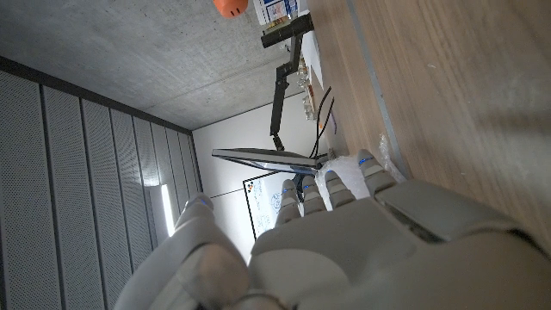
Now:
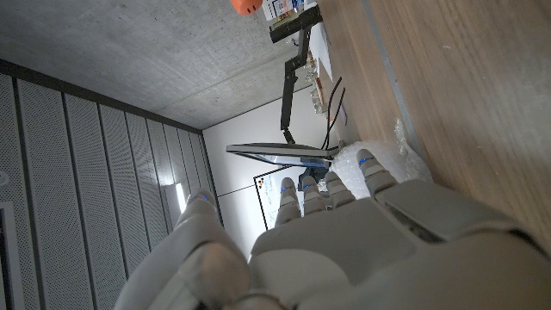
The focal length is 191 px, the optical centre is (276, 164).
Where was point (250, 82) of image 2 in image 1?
[243, 85]
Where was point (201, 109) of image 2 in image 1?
[191, 110]
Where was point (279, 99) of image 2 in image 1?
[270, 104]
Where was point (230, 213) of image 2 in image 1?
[217, 216]
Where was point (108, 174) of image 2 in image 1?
[87, 172]
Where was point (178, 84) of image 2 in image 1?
[168, 83]
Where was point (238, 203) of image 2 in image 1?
[226, 207]
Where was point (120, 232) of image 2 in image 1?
[97, 234]
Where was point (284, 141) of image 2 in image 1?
[273, 147]
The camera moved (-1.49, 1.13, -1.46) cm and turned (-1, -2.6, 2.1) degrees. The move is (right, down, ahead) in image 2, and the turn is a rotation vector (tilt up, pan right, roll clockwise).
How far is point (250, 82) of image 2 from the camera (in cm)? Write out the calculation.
In image 1: (243, 85)
Lens distortion: small, but non-square pixels can throw off triangulation
Depth ≈ 188.3 cm
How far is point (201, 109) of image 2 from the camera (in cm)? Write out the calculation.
In image 1: (191, 110)
Lens distortion: small
Without the rotation = (191, 110) rotated by (1, 2.6, -2.1) degrees = (199, 110)
Parallax in x = 199 − 201 = -2 px, too small to triangulate
Depth ≈ 209.5 cm
